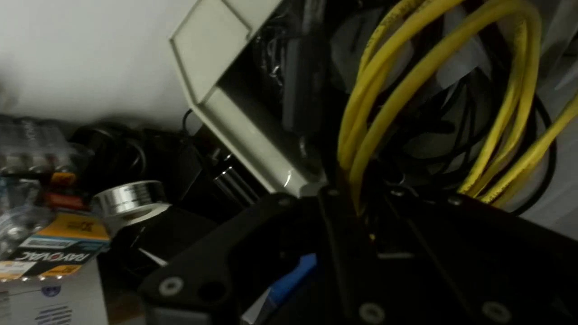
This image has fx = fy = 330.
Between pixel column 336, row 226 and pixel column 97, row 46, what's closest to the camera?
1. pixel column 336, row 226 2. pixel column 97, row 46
1
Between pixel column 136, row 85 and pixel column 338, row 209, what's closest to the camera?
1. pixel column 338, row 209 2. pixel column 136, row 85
1
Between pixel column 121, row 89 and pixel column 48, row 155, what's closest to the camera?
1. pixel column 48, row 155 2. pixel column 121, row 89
1
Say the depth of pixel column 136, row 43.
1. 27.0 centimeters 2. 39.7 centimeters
1
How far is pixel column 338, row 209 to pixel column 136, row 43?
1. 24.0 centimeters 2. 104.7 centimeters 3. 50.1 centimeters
1
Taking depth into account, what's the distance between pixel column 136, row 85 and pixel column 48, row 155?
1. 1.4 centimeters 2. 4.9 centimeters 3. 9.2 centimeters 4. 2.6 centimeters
3
